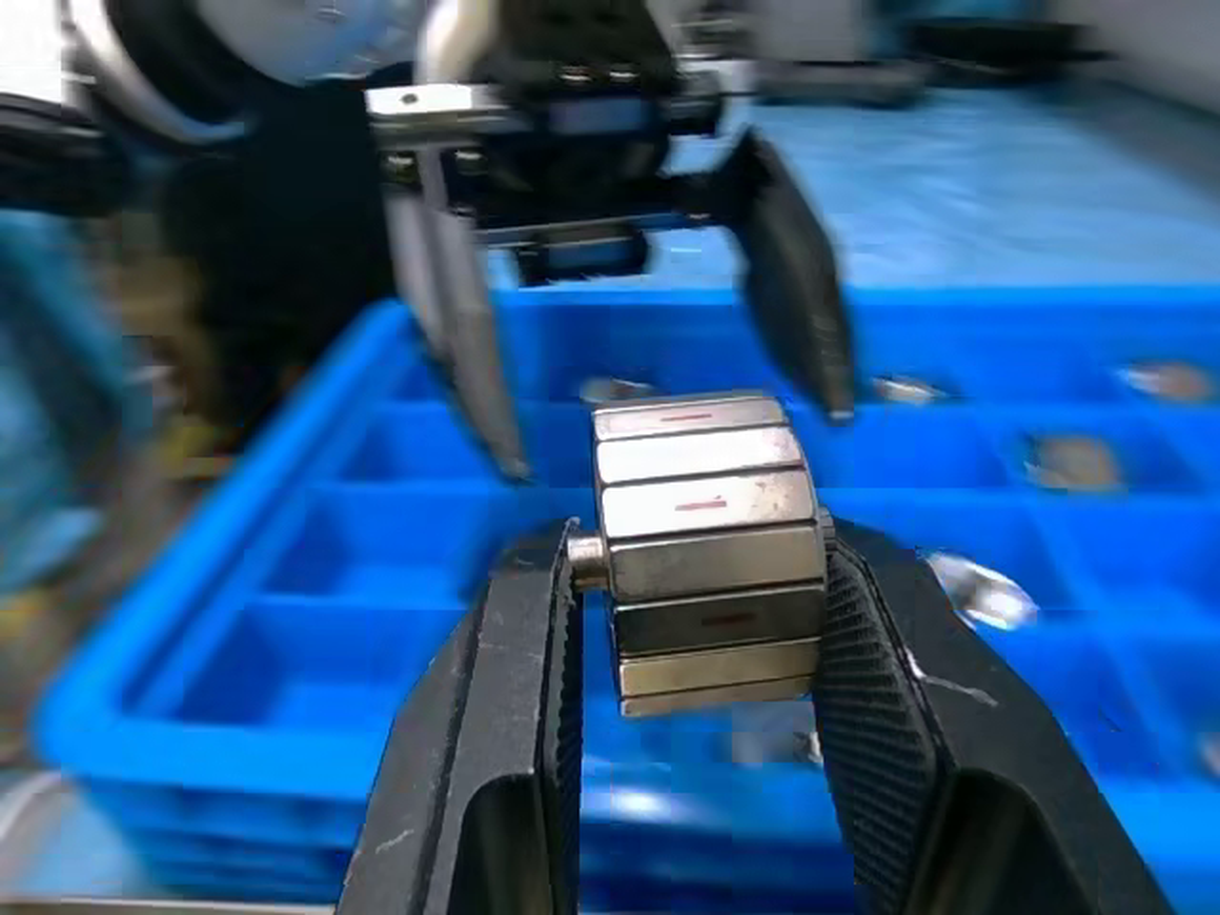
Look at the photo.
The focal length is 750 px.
- How wide does the hand have to open to take the faceted silver metal roller seen at (710, 544)?
- roughly 1.2 inches
- What is the depth value of the faceted silver metal roller seen at (710, 544)?
- roughly 3.3 inches
